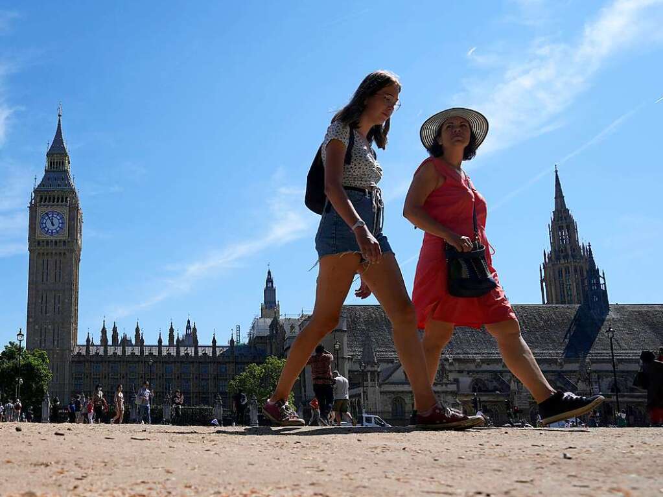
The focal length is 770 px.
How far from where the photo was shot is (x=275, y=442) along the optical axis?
448 centimetres

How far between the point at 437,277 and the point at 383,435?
62.2 inches

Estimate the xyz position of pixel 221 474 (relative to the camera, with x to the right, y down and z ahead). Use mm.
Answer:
(-463, 950, 3235)

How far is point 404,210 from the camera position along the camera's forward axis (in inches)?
242

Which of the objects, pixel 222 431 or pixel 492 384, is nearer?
pixel 222 431

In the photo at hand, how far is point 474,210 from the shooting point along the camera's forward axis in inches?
248

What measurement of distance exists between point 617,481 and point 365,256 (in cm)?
228

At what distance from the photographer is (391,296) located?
5312 millimetres

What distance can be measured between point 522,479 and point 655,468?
70 cm

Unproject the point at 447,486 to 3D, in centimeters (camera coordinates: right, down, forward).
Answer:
(44, 90, 290)

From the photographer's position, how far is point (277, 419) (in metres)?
5.80

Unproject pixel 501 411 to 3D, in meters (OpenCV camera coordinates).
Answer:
(13.31, 12.70, 60.12)

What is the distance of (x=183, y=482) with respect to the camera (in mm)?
3063

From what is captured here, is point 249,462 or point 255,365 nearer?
point 249,462

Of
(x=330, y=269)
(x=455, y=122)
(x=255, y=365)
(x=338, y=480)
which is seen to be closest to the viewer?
(x=338, y=480)

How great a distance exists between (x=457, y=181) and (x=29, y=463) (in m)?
3.93

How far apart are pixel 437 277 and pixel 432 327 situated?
405 millimetres

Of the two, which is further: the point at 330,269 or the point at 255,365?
the point at 255,365

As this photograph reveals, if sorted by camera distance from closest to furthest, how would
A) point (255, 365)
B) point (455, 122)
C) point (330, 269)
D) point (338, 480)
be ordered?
point (338, 480)
point (330, 269)
point (455, 122)
point (255, 365)

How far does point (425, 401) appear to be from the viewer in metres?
5.30

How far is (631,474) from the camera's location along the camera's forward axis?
3154mm

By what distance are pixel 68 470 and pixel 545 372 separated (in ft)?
216

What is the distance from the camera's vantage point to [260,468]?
3385mm
